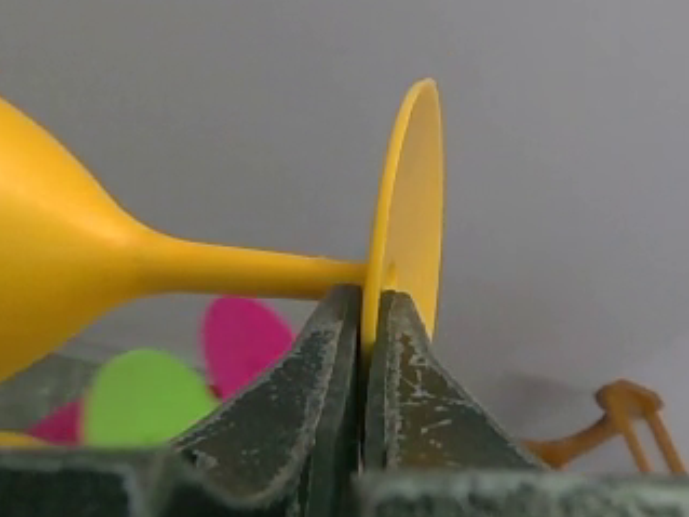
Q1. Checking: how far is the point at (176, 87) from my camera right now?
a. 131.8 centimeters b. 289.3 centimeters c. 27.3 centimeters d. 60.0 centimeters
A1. d

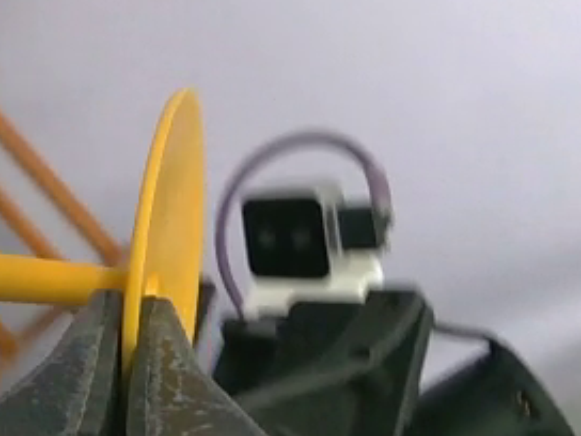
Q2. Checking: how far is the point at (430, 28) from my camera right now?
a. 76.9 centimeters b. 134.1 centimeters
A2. a

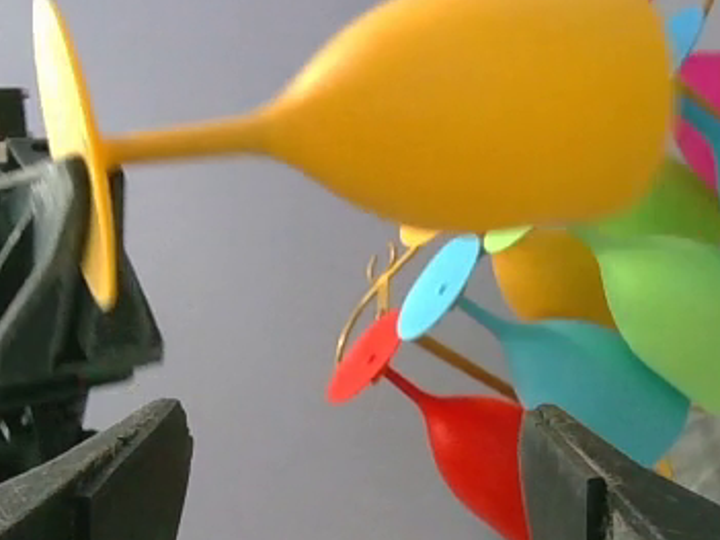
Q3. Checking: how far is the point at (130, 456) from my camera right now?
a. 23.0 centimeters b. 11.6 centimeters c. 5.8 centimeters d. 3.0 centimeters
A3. b

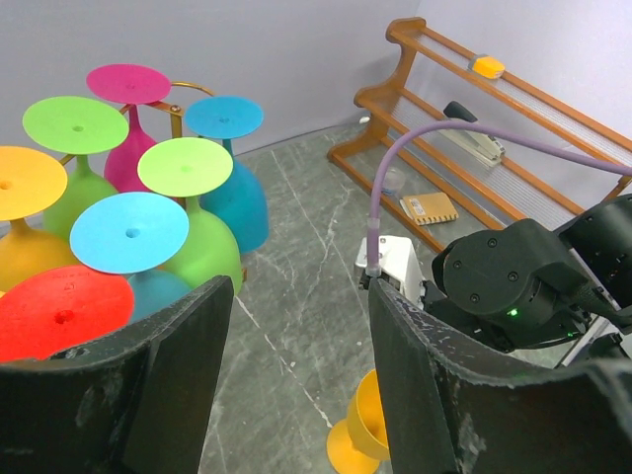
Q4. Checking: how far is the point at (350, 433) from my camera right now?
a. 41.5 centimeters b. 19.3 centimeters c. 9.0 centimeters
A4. a

